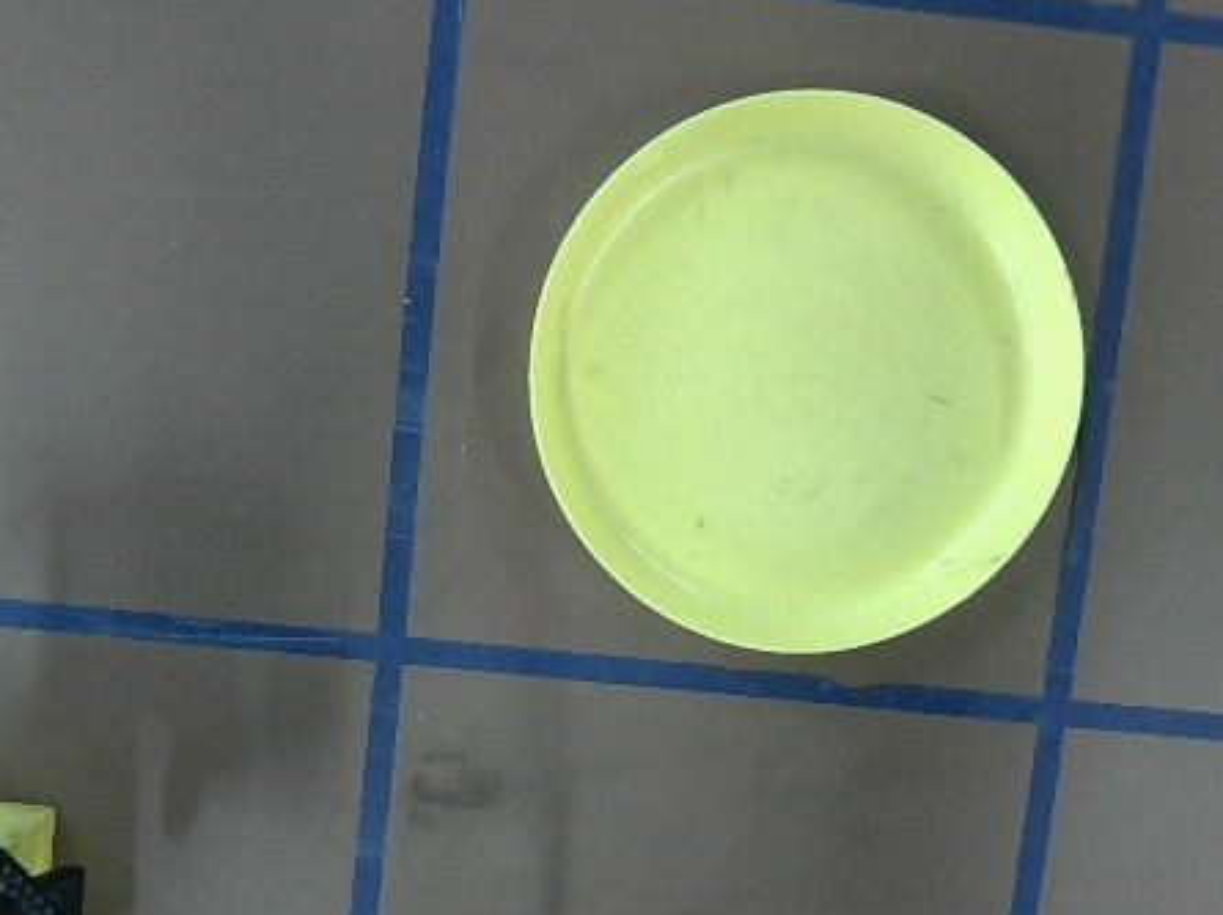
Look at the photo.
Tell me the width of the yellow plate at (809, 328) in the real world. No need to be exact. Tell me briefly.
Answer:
From the image, the width of the yellow plate at (809, 328) is estimated at 7 inches.
